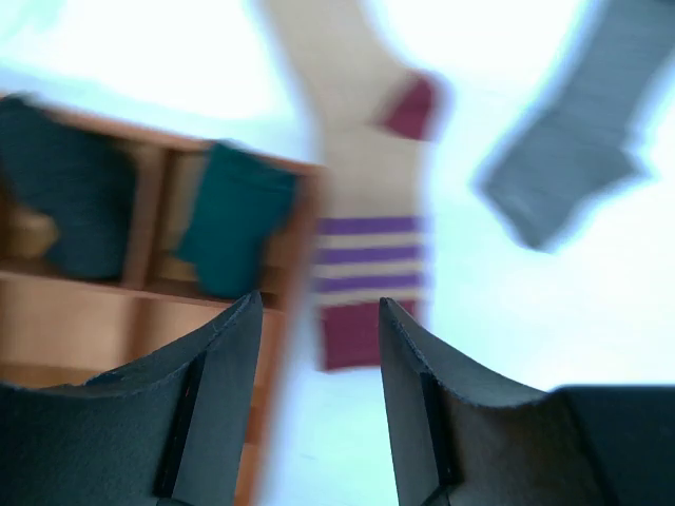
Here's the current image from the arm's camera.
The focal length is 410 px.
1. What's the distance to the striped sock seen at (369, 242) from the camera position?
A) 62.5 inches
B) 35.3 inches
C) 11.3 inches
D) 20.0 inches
C)
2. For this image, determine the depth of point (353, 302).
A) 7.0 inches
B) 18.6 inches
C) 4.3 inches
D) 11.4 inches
D)
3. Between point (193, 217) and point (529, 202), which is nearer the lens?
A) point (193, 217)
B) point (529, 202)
A)
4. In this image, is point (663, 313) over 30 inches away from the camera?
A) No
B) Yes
A)
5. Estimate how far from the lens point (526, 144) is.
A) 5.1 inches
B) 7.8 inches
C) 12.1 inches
C)
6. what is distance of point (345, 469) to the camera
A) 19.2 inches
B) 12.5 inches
B)
